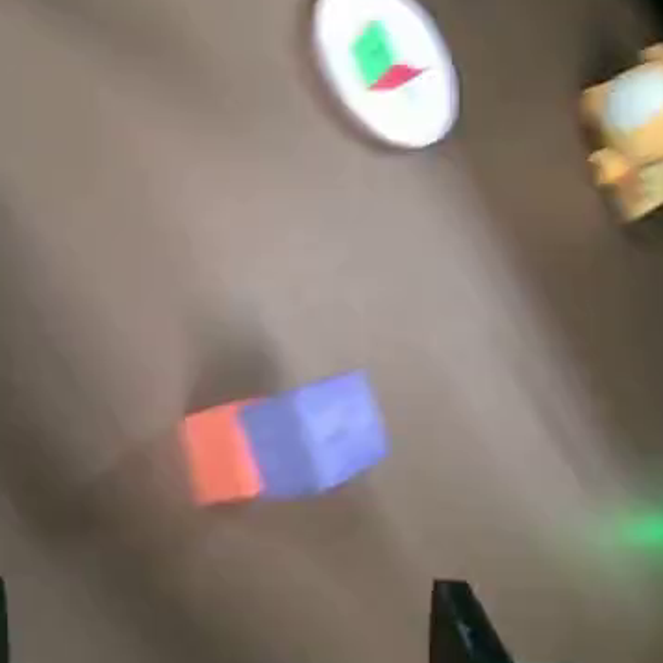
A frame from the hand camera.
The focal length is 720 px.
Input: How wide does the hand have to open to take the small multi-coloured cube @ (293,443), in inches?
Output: About 2.4 inches across.
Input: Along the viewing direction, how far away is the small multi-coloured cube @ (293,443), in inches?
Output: Maybe 16.7 inches.
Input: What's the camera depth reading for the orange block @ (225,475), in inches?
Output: It's roughly 18.7 inches from the lens.
